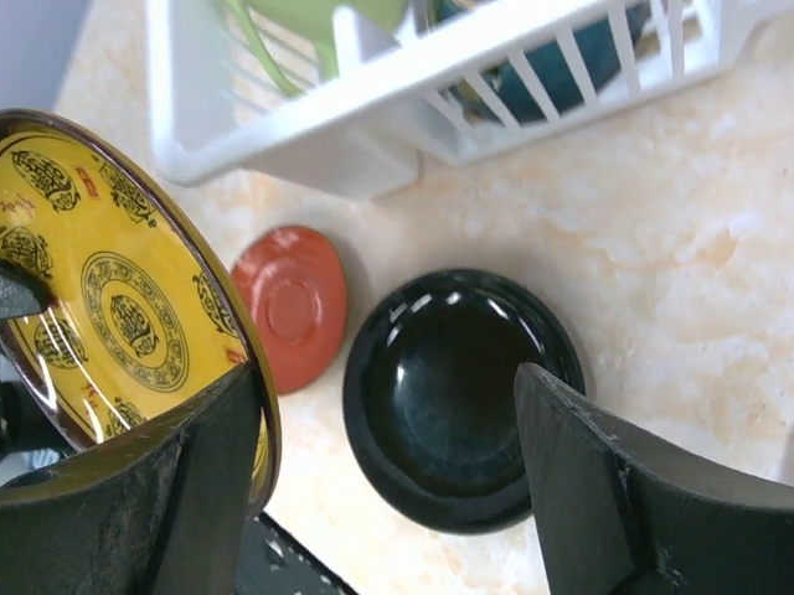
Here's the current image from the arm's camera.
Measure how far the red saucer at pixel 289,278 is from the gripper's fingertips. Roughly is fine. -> Around 25 cm
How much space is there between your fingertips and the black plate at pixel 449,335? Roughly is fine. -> Around 17 cm
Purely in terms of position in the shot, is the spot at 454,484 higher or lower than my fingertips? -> Lower
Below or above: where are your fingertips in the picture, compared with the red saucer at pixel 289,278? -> Below
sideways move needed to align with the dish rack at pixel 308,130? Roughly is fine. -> 4 cm to the left
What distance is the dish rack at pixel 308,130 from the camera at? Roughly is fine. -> Around 22 cm
